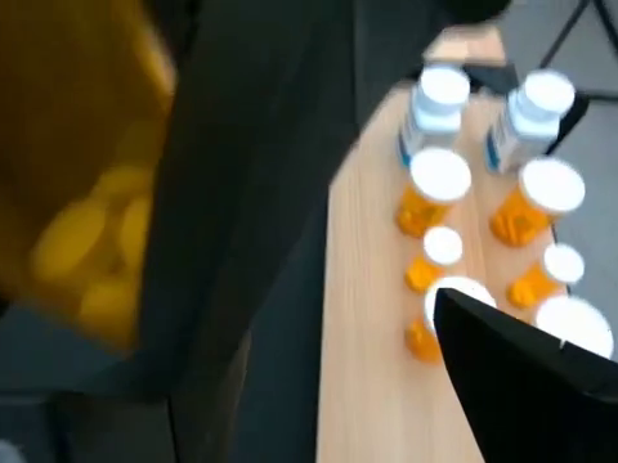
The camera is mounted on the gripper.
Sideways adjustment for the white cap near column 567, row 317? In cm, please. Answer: 15.3 cm right
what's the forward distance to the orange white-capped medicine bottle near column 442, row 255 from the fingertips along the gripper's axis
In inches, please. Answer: 6.3 in
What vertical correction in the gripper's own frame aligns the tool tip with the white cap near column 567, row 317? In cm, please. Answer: 8.2 cm down
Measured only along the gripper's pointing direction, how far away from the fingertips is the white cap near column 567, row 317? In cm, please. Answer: 12.4 cm
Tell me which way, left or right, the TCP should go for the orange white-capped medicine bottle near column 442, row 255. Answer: right
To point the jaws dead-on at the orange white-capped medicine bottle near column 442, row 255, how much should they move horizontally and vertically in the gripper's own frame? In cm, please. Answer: 8.4 cm right / 5.6 cm down
